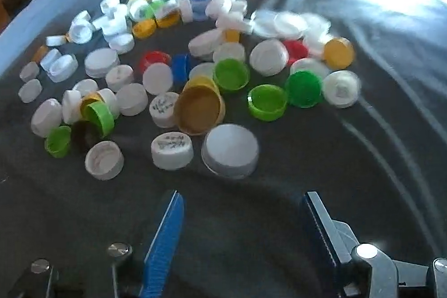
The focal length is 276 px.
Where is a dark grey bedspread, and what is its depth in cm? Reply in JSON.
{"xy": [400, 130], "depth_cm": 19.8}
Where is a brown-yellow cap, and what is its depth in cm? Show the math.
Pixel: (199, 110)
Endpoints: (173, 110), (225, 110)
Span in pixels = 225 - 173 = 52 px
Real span ≈ 4.0 cm
Distance = focal length · real span / span in pixels = 276 · 4.0 / 52 = 21.2 cm
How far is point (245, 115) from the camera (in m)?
0.216
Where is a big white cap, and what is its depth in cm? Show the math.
Pixel: (230, 150)
Endpoints: (202, 144), (258, 158)
Span in pixels = √((258 - 202)² + (158 - 144)²) = 58 px
Real span ≈ 4.0 cm
Distance = focal length · real span / span in pixels = 276 · 4.0 / 58 = 19.0 cm
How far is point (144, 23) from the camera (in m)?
0.309
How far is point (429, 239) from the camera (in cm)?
14.5
